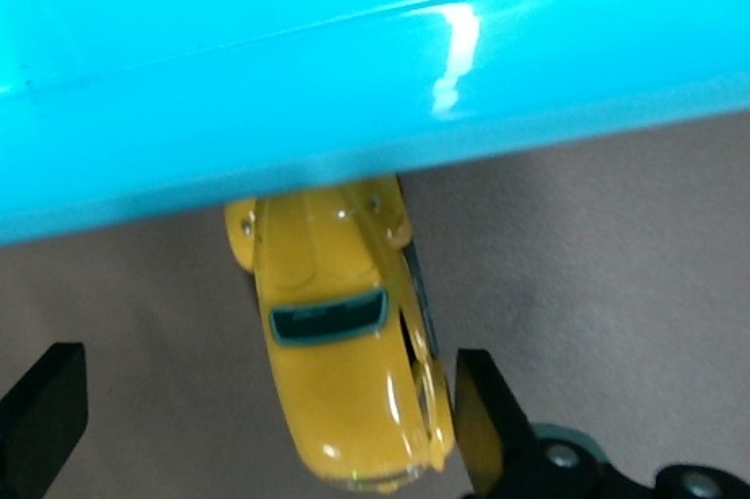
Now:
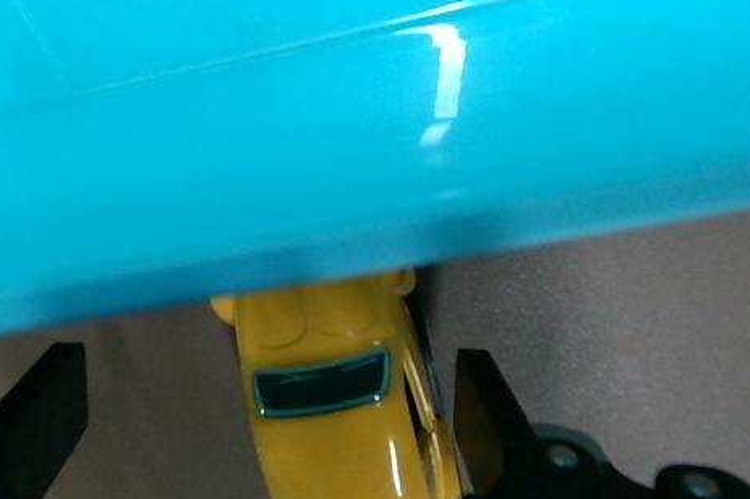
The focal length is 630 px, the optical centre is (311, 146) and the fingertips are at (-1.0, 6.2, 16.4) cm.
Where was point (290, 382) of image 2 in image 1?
[301, 318]
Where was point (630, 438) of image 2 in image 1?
[604, 377]
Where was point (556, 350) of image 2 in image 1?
[537, 298]
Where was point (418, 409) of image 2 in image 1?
[413, 342]
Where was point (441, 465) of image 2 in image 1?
[433, 395]
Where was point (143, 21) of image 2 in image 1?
[173, 8]
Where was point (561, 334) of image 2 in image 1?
[542, 283]
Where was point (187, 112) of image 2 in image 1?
[213, 87]
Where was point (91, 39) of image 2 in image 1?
[128, 25]
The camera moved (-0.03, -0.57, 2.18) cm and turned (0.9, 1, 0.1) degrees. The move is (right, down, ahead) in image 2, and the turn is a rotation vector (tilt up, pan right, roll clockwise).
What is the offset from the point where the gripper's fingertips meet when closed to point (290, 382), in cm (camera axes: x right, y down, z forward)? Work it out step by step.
In image 1: (301, 318)
Lens distortion: small
Corrected for the turn = (301, 318) rotated by (-0.9, -1, -0.1) degrees = (290, 329)
Disparity in y = 329 - 382 = -53 px
Pixels from centre = 329 - 146 = 183 px
Depth = (focal length * move down - pixels from centre * move ahead) / disparity = (630 * (-0.57) - 183 * 2.18) / (-53) = (-359.1 - 398.94) / (-53) = -758.04 / (-53) = 14.3 cm
Right of the camera = (x - centre x) * depth / focal length = (290 - 311) * 14.3 / 630 = -0.5 cm
Down from the camera = (y - centre y) * depth / focal length = (382 - 146) * 14.3 / 630 = 5.4 cm
Offset = (right, down, depth) - fingertips = (-0.5, 5.4, 14.3) - (-1.0, 6.2, 16.4) = (0.5, -0.8, -2.1) cm
Is that point where the fingertips would close? maybe
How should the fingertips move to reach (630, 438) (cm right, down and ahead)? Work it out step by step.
In image 1: (604, 377)
Lens distortion: small
Corrected for the turn = (604, 377) rotated by (-0.9, -1, -0.1) degrees = (593, 386)
Disparity in y = 386 - 438 = -52 px
Pixels from centre = 386 - 146 = 240 px
Depth = (focal length * move down - pixels from centre * move ahead) / disparity = (630 * (-0.57) - 240 * 2.18) / (-52) = (-359.1 - 523.2) / (-52) = -882.3 / (-52) = 17.0 cm
Right of the camera ~ 8.7 cm
Down from the camera ~ 8.0 cm
Offset = (right, down, depth) - fingertips = (8.7, 8.0, 17.0) - (-1.0, 6.2, 16.4) = (9.7, 1.8, 0.6) cm
Is that point where the fingertips would close? no
